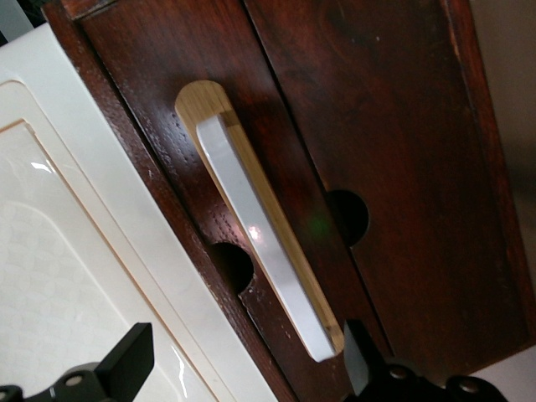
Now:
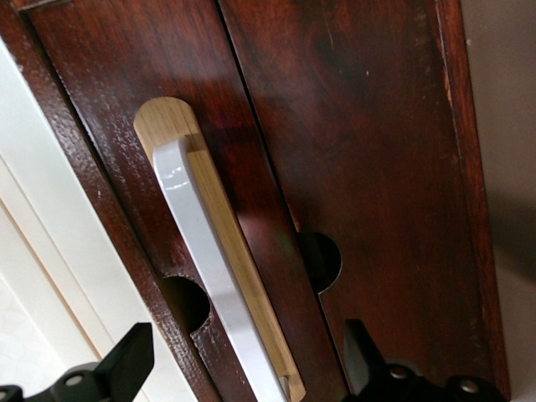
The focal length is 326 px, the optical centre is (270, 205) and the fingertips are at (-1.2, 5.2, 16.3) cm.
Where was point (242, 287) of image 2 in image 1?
[281, 247]
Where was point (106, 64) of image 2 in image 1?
[147, 57]
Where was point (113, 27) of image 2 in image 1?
[150, 24]
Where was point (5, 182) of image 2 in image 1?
[72, 170]
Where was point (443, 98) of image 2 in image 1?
[451, 53]
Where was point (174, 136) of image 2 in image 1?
[210, 115]
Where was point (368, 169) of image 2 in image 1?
[386, 127]
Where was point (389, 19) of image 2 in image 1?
out of view
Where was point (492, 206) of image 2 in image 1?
[508, 152]
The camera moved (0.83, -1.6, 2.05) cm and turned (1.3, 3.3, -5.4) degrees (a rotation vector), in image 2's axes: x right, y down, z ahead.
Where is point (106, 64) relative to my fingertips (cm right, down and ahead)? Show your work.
Same point in image 1: (147, 57)
Lens distortion: small
Without the rotation = (147, 57) rotated by (-1.3, -3.3, 5.4) degrees = (141, 51)
Shift in x = 141 − 106 = 35 px
Pixels from centre = 141 − 270 = -129 px
Depth = (focal length × move right − pixels from centre × move ahead) ÷ shift = (326 × 0.83 − (-129) × 2.05) ÷ 35 = (270.58 − (-264.45)) ÷ 35 = 535.03 ÷ 35 = 15.3 cm
Right of the camera = (x − centre x) × depth ÷ focal length = (106 − 270) × 15.3 ÷ 326 = -7.7 cm
Down from the camera = (y − centre y) × depth ÷ focal length = (64 − 205) × 15.3 ÷ 326 = -6.6 cm
From the fingertips = (right, down, depth) − fingertips = (-7.7, -6.6, 15.3) − (-1.2, 5.2, 16.3) = (-6.5, -11.8, -1.0) cm
Would the fingertips close on that exact spot? no
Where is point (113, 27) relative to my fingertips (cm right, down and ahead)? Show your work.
Same point in image 1: (150, 24)
Lens distortion: small
Without the rotation = (150, 24) rotated by (-1.3, -3.3, 5.4) degrees = (147, 18)
Shift in x = 147 − 113 = 34 px
Pixels from centre = 147 − 270 = -123 px
Depth = (focal length × move right − pixels from centre × move ahead) ÷ shift = (326 × 0.83 − (-123) × 2.05) ÷ 34 = (270.58 − (-252.15)) ÷ 34 = 522.73 ÷ 34 = 15.4 cm
Right of the camera = (x − centre x) × depth ÷ focal length = (113 − 270) × 15.4 ÷ 326 = -7.4 cm
Down from the camera = (y − centre y) × depth ÷ focal length = (27 − 205) × 15.4 ÷ 326 = -8.4 cm
From the fingertips = (right, down, depth) − fingertips = (-7.4, -8.4, 15.4) − (-1.2, 5.2, 16.3) = (-6.2, -13.6, -0.9) cm
Would the fingertips close on that exact spot? no
